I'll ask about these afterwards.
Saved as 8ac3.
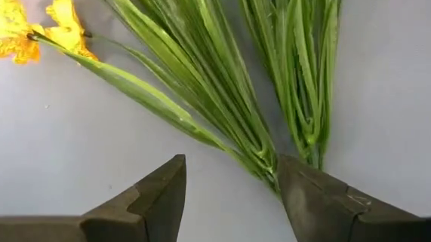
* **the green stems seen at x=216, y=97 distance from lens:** 11.3 cm.
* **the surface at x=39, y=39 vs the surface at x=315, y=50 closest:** The surface at x=315, y=50.
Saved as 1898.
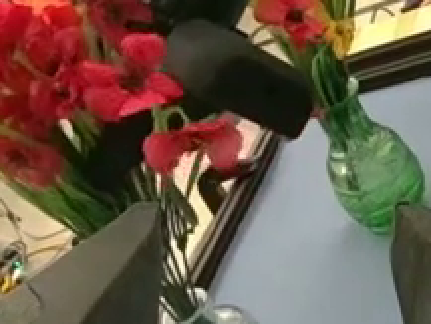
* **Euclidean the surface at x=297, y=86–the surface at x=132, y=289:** 17.9 cm.
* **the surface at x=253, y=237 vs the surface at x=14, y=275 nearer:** The surface at x=253, y=237.
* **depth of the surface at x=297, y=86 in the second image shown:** 25.0 cm.
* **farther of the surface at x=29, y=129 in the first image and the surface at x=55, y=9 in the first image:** The surface at x=29, y=129 in the first image.
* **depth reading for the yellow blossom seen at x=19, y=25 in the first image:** 13.0 cm.
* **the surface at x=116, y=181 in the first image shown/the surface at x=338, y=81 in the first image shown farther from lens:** The surface at x=116, y=181 in the first image shown.
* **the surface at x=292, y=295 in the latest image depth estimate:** 56.1 cm.
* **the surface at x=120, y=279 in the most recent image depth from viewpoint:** 7.8 cm.
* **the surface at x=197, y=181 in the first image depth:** 13.5 cm.
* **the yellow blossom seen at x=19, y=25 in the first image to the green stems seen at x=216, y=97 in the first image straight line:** 11.6 cm.
